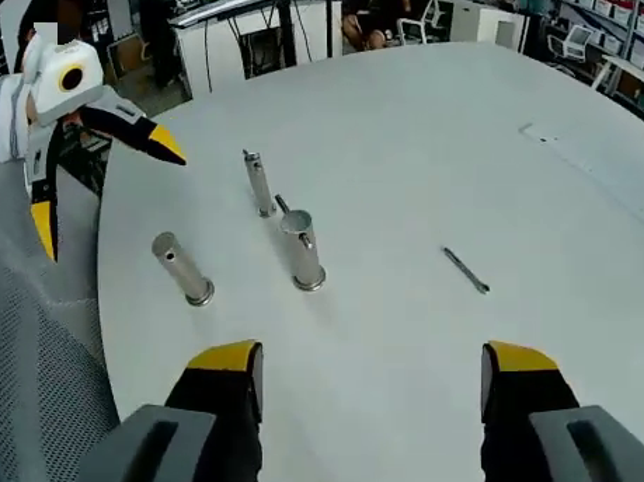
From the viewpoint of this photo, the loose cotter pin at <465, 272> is 8.5 in away.
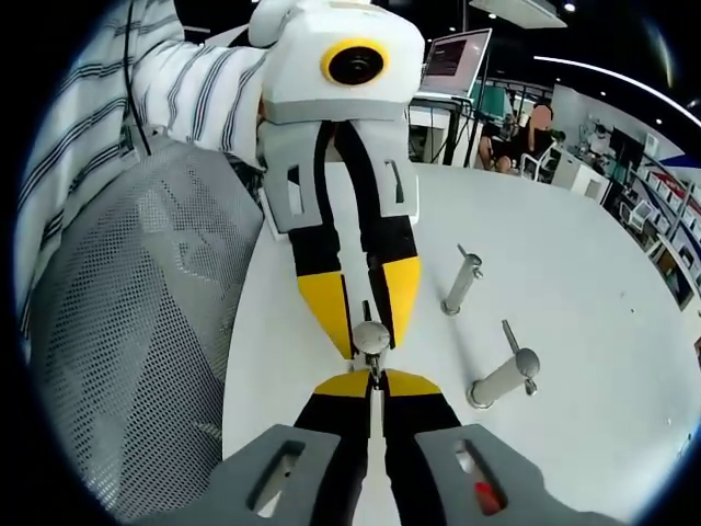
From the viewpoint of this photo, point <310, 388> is 5.9 in away.
